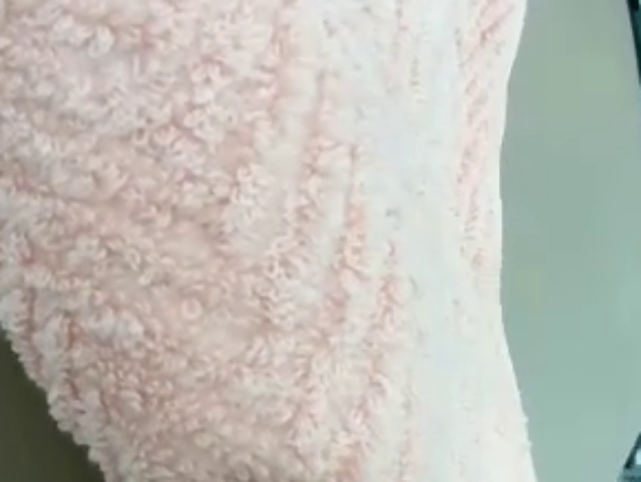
Please verify whether the lens is less than 20 cm from the towel near (224,253). (yes/no) Answer: Yes.
Tell me the distance from the camera to pixel (43,9). (Unit: cm) Answer: 9.8
Is distance camera to pixel (16,480) smaller than 30 cm? (yes/no) Answer: Yes.
